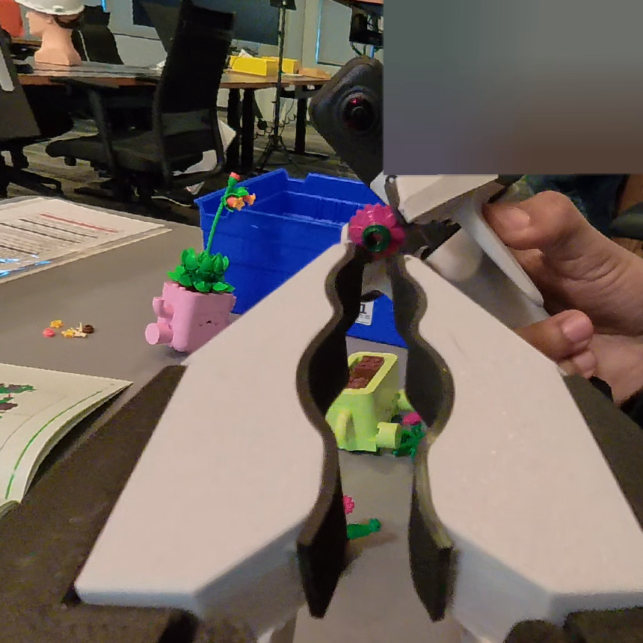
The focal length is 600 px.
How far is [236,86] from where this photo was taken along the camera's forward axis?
3.56 m

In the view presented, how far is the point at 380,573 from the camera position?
11.75 inches

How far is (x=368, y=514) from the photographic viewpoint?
0.34 meters

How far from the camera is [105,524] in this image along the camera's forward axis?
2.95 inches
